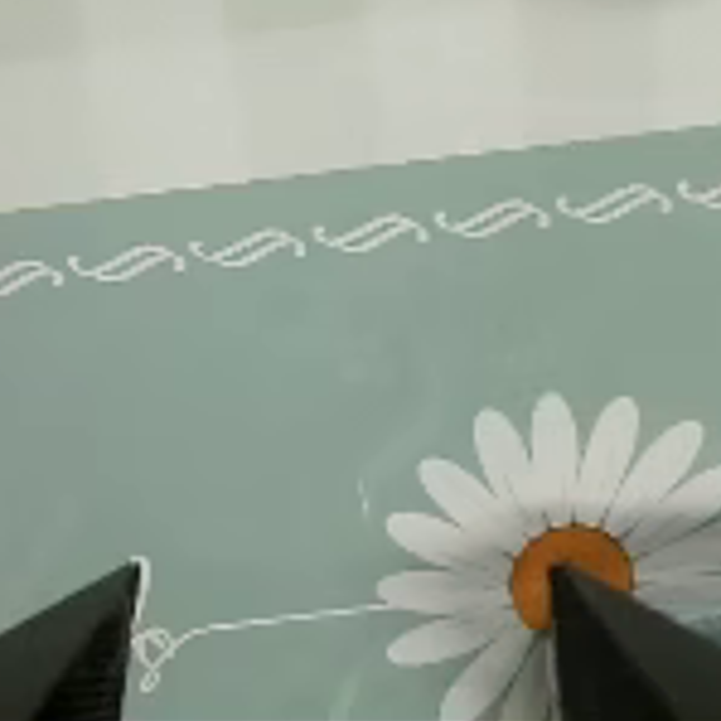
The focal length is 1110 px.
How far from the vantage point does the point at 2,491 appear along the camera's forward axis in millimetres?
350

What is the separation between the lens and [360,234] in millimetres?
339

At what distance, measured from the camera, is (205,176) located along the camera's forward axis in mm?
333

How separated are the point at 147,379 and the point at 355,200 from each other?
0.086m

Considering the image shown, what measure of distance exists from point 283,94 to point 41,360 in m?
0.111

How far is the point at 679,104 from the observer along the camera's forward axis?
337 mm

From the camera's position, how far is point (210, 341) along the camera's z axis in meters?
0.345

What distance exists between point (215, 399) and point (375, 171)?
0.087 metres

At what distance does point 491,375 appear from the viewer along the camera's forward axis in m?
0.348

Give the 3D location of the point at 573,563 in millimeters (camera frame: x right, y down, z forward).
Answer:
(68, 65, 356)

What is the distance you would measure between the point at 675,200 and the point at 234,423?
15.3 cm

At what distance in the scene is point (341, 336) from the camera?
345 mm

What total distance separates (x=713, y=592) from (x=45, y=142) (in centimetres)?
25.2

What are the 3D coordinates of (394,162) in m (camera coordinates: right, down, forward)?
(0.010, -0.060, 0.335)

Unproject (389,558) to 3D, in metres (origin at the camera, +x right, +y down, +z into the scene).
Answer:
(0.009, 0.065, 0.359)

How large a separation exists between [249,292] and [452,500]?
9.3 cm

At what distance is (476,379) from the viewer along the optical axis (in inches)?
13.73

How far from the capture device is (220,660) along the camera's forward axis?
14.27 inches
